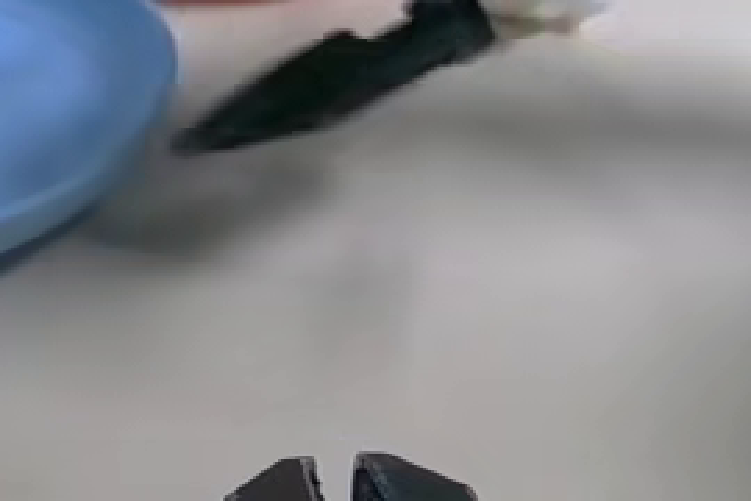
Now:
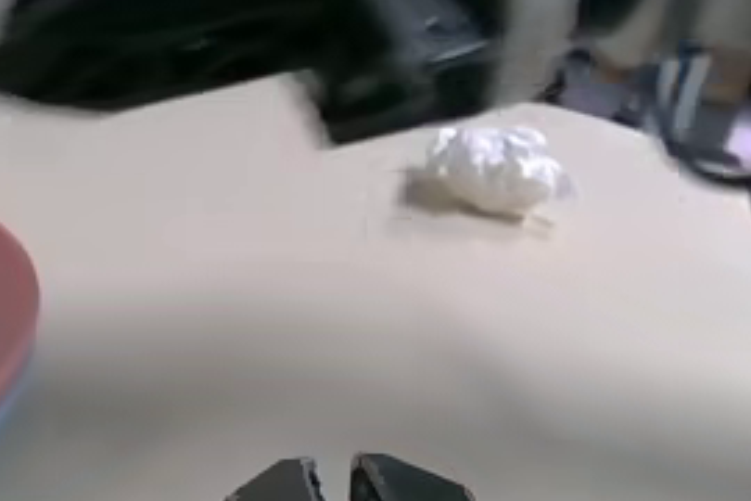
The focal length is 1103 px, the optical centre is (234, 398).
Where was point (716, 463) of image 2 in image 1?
out of view
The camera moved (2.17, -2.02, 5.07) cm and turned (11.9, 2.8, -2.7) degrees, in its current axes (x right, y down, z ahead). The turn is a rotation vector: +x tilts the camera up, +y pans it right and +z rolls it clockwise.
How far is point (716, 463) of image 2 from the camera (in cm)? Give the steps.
In image 1: out of view, so can't triangulate
Estimated depth ~ 32.0 cm
